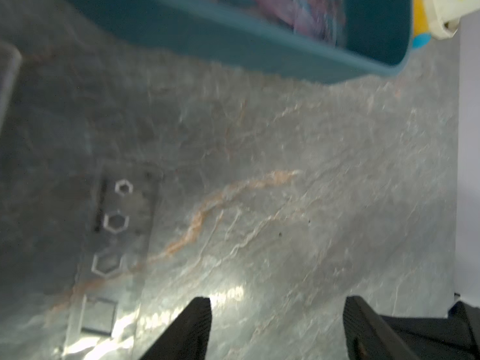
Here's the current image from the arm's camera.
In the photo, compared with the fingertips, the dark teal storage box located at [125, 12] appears higher.
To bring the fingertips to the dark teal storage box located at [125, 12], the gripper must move 61mm to the left, 107mm up and 48mm forward.
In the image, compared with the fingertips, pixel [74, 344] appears lower.
